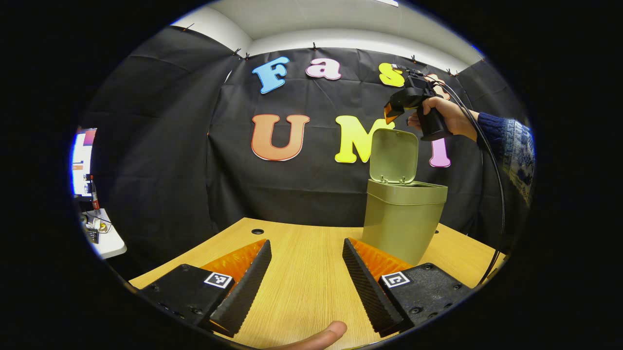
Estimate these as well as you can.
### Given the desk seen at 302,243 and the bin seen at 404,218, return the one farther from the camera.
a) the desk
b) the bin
a

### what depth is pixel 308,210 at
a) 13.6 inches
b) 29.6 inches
b

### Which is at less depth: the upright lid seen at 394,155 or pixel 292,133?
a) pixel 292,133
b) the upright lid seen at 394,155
b

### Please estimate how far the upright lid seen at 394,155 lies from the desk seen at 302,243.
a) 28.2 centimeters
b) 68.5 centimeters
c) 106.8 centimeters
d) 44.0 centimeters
d

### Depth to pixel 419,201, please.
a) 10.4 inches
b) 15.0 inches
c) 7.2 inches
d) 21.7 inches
a

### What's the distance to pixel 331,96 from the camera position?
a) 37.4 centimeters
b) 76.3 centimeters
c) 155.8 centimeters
b

